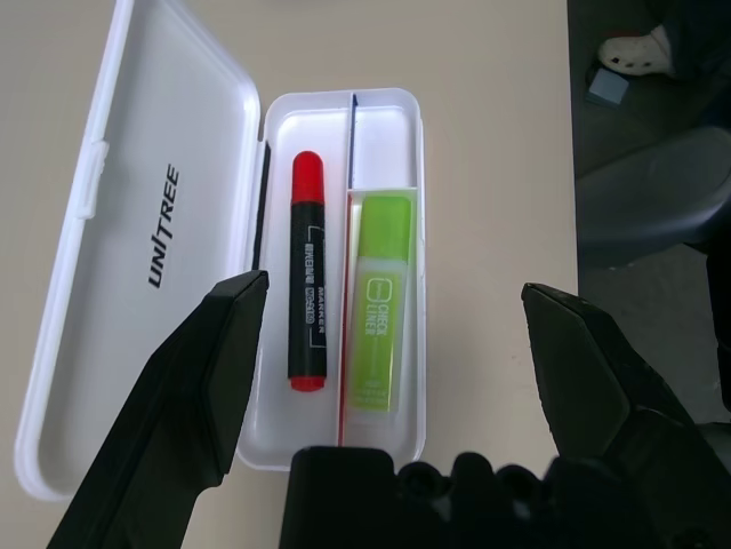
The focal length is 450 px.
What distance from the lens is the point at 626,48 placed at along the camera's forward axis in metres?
1.02

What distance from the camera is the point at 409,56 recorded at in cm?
26.7

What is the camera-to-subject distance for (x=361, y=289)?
0.22 metres

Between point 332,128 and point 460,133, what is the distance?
7.1 centimetres

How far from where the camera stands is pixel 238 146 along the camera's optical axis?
0.776 feet

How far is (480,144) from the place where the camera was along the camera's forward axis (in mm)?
244

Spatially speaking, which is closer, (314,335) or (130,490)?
(130,490)

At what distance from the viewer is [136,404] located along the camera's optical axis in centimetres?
7.4

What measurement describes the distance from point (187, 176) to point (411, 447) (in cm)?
15.9

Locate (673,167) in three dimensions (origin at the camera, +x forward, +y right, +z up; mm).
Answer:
(360, 249, 88)

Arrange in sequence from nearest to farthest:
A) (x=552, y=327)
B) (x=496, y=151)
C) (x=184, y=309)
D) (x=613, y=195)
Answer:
(x=552, y=327) → (x=184, y=309) → (x=496, y=151) → (x=613, y=195)

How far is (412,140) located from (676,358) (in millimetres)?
916

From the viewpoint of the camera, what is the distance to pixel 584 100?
1077mm

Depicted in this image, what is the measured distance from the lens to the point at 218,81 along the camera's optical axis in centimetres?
22.4

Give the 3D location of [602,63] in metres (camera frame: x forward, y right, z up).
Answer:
(1.062, 0.565, 0.506)

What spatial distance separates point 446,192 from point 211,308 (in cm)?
16.9

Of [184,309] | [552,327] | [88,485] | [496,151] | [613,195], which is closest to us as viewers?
[88,485]

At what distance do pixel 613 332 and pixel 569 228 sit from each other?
15.0 centimetres

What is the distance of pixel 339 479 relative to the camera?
0.06 m

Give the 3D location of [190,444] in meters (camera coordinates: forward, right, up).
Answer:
(0.080, -0.031, -0.030)

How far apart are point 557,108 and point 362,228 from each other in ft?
0.41

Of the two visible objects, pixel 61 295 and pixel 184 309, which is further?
pixel 184 309

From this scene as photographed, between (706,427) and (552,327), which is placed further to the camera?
(706,427)
